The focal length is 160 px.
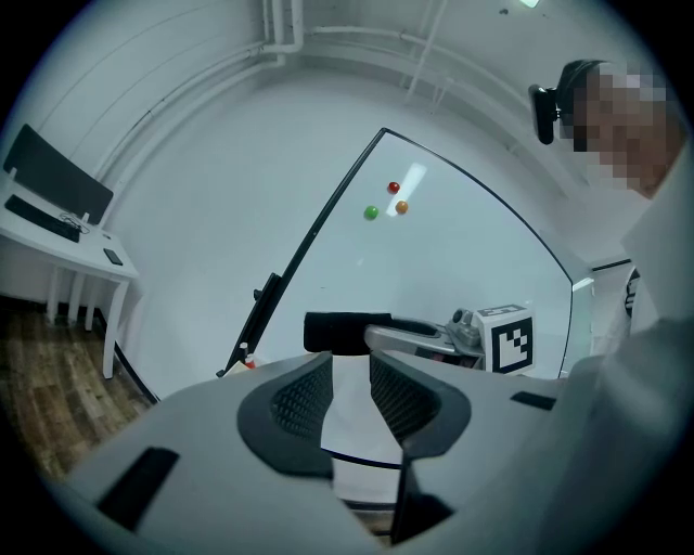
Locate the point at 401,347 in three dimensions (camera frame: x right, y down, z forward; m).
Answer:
(0.053, 0.074, 0.152)

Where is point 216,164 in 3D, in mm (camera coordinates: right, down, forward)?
(-408, -340, 366)

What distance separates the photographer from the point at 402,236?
0.363m

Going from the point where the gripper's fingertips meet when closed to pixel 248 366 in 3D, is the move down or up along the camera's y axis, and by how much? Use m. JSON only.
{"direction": "down", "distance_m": 0.111}

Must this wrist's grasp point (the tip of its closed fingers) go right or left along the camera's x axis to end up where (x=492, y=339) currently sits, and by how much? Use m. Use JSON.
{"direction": "right", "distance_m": 0.131}

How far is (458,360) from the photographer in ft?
0.444

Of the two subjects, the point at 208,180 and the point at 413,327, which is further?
the point at 208,180

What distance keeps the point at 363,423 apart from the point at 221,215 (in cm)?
59.1

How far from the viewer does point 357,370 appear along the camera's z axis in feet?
0.991

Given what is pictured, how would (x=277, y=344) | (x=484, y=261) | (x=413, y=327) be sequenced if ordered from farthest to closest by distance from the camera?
(x=484, y=261), (x=277, y=344), (x=413, y=327)

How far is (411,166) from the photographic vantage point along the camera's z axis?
41.1cm

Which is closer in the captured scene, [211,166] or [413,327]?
[413,327]

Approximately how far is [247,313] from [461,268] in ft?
1.655

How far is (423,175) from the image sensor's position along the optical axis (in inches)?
16.08

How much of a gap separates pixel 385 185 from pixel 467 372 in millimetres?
427

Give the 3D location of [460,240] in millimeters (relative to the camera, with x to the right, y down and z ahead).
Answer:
(293, -89, 378)

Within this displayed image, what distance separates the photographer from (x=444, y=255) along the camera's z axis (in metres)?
0.365

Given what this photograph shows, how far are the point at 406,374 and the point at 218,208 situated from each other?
1.649 feet

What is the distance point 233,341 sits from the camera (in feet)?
0.951

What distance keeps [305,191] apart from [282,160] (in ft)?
0.442

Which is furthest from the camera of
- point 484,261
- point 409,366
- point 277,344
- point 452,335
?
point 484,261

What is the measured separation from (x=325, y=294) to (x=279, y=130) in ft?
1.774

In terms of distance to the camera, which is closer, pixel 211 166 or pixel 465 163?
pixel 211 166

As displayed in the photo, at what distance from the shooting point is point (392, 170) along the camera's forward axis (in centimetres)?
40.0

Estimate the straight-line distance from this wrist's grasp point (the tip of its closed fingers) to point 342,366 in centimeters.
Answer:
23.4

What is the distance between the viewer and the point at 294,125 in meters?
0.412

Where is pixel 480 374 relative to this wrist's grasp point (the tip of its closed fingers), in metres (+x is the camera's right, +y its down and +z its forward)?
(0.058, -0.003, -0.049)
